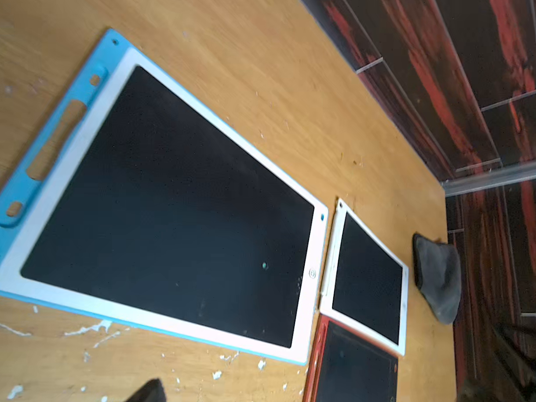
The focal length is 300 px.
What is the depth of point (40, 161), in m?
0.19
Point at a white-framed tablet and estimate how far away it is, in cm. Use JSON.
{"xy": [164, 203], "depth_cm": 24.3}
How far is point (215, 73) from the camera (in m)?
0.31
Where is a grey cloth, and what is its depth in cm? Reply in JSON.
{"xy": [434, 257], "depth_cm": 68.6}
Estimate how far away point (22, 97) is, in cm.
18.6
